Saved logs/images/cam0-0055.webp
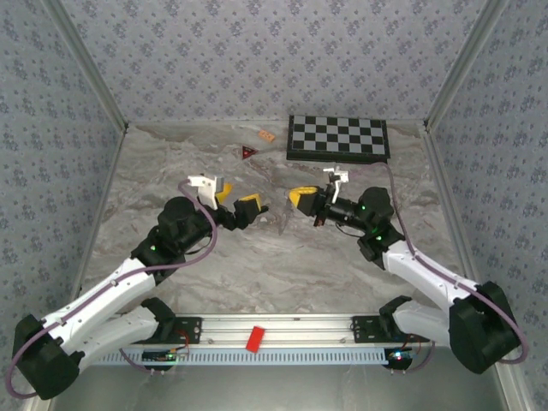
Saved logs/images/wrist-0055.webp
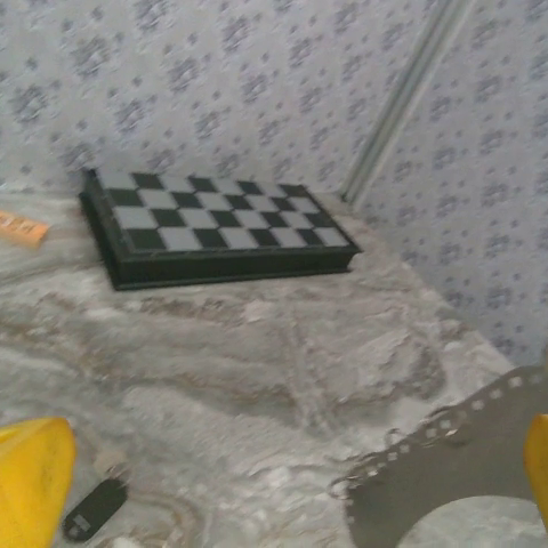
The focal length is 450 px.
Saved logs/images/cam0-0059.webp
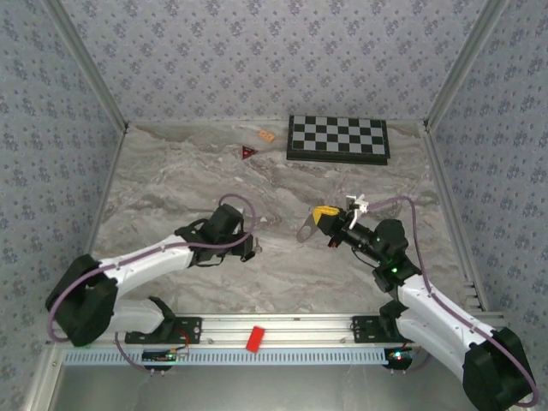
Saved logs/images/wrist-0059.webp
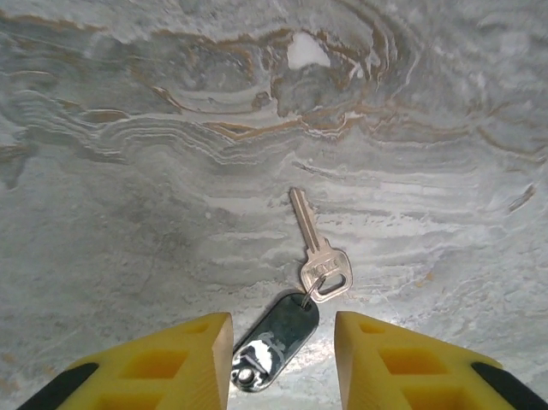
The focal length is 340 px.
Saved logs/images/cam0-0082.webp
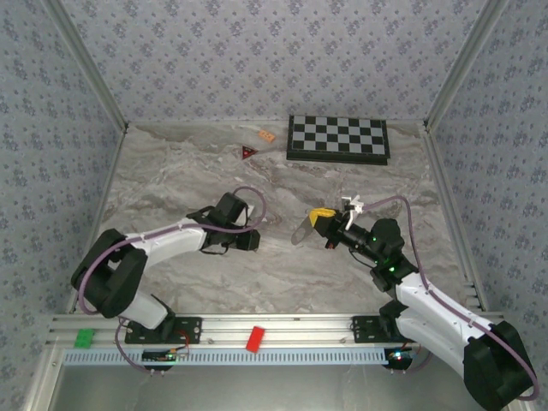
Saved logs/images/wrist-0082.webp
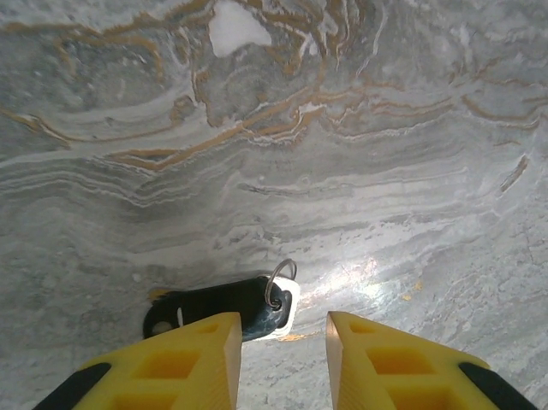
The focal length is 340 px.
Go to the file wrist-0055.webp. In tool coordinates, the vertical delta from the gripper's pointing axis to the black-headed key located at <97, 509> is 208 mm down.
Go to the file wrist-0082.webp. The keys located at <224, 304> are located 32 mm from the end effector's fingertips.
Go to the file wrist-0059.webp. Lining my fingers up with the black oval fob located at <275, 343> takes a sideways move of 3 mm left.
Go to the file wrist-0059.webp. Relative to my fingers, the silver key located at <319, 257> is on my right.
